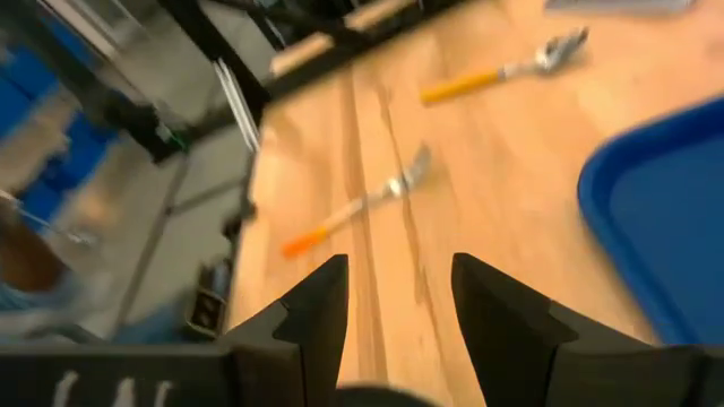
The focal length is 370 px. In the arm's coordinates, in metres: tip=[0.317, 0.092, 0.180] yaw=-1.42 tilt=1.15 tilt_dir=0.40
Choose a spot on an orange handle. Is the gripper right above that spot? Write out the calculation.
Orange handle: pixel (295, 248)
Spot straight below the gripper: (522, 404)
Error right in the image ≈ -0.196 m
Error up in the image ≈ 0.180 m
Image right, in the arm's axes = (cos(yaw), sin(yaw)) = (cos(-1.42), sin(-1.42)) = (0.150, -0.989)
Image up, in the arm's axes = (-sin(yaw), cos(yaw)) = (0.989, 0.150)
Move = error right × image right + error up × image up = -0.196 × (0.150, -0.989) + 0.180 × (0.989, 0.150) = (0.149, 0.221) m
Target = tip + move = (0.317, 0.092) + (0.149, 0.221) = (0.466, 0.313) m
Length of the move = √(0.149² + 0.221²) = 0.267 m
Lined up (within 0.02 m)? 0.267 ≥ 0.02, so no
